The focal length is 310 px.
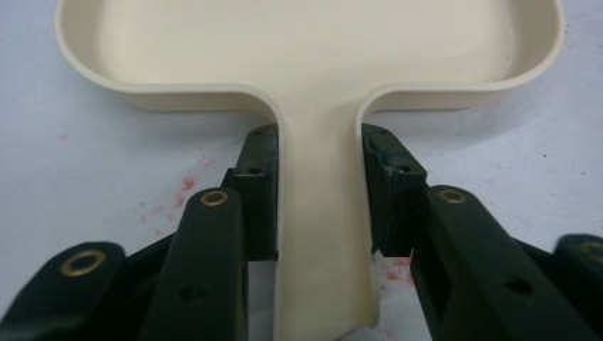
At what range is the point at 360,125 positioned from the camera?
93mm

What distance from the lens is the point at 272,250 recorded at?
0.077 m

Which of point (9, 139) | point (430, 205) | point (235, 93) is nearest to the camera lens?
point (430, 205)

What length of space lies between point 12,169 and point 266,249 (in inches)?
3.99

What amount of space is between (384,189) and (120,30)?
0.362 ft

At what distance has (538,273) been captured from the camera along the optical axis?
0.164 feet

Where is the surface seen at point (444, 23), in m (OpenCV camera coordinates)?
(0.053, -0.055, 0.113)

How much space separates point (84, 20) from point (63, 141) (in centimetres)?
4.3

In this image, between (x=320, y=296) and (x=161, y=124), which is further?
(x=161, y=124)

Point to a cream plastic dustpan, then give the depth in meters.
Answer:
[313,49], 0.114 meters

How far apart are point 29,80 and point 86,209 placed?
59 mm

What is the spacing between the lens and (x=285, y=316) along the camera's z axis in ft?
0.293

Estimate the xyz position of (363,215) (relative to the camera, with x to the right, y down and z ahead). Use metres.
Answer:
(0.019, 0.013, 0.093)

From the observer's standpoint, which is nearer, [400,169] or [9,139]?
[400,169]

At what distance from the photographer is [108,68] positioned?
0.107 m

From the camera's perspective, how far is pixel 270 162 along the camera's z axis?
0.076m

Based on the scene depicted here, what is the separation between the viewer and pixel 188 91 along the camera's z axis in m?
0.088

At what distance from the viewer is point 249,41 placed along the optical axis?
0.376 feet
